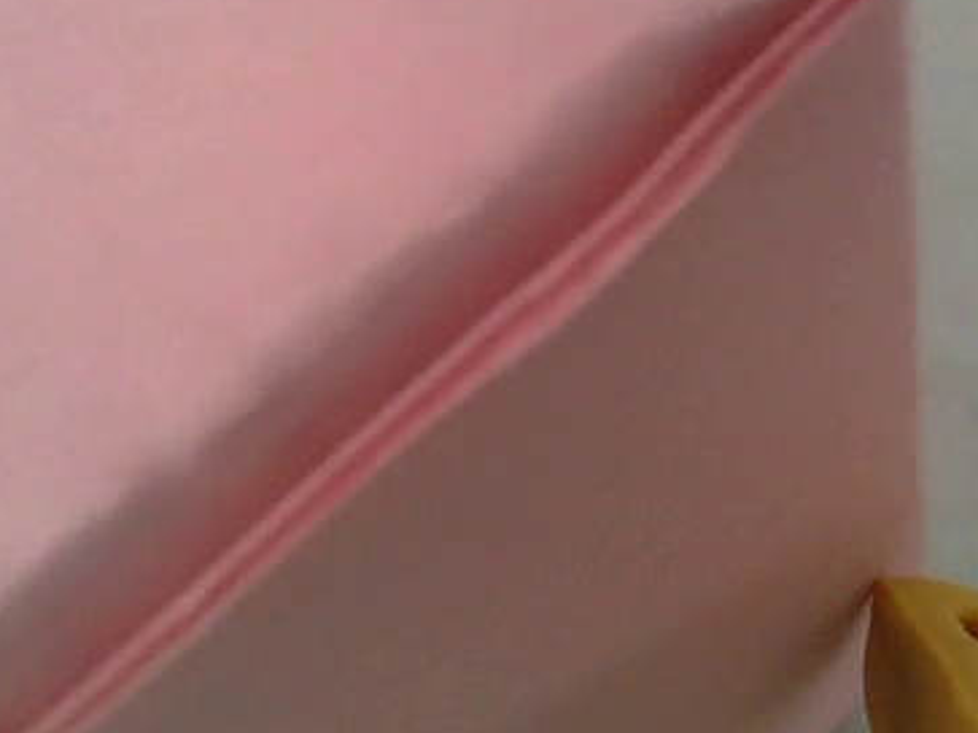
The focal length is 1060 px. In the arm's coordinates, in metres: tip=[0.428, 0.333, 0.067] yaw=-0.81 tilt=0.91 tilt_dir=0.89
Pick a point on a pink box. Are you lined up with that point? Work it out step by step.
Pink box: pixel (346, 319)
Going straight down, the gripper lands at: (705, 674)
Gap right in the image ≈ -0.008 m
Gap up in the image ≈ 0.013 m
Image right, in the arm's axes = (cos(yaw), sin(yaw)) = (cos(-0.81), sin(-0.81)) = (0.689, -0.724)
Image up, in the arm's axes = (-sin(yaw), cos(yaw)) = (0.724, 0.689)
Move = gap right × image right + gap up × image up = -0.008 × (0.689, -0.724) + 0.013 × (0.724, 0.689) = (0.004, 0.015) m
New position = tip + move = (0.428, 0.333) + (0.004, 0.015) = (0.432, 0.348) m
Length of the move = √(0.004² + 0.015²) = 0.016 m
Lined up (within 0.02 m)? 0.016 < 0.02, so yes
